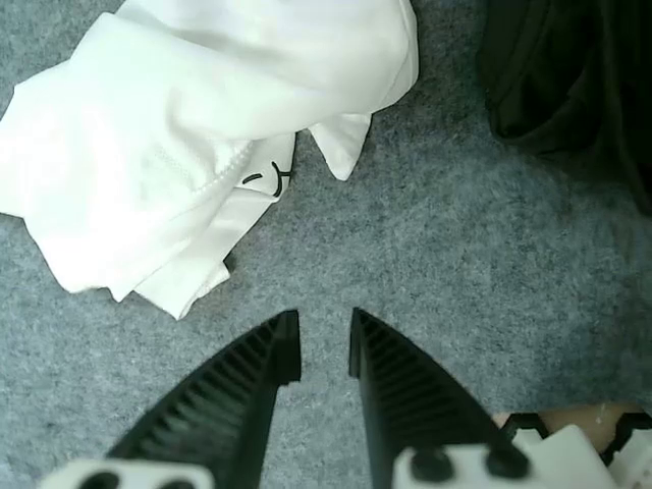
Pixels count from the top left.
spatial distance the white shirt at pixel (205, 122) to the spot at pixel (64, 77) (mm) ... 81
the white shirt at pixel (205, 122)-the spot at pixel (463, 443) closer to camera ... spot at pixel (463, 443)
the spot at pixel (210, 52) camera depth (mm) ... 176
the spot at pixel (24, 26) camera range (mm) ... 237
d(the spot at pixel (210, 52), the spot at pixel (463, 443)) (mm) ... 160
